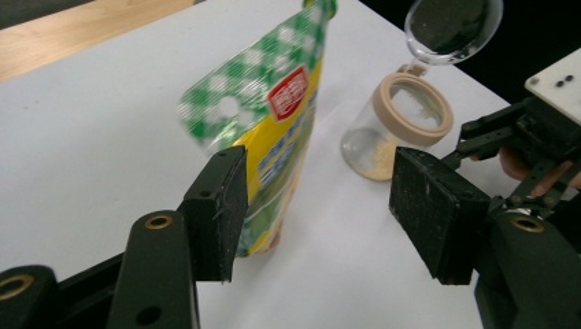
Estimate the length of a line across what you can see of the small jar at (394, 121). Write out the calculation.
Physical size ~ 11.8 cm
Edge pixels: (345, 160), (436, 89)
Size in the image = sqrt((436 - 345)**2 + (160 - 89)**2) = 115 px
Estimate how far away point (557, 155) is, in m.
0.252
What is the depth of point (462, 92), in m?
0.480
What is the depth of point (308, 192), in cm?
30.7
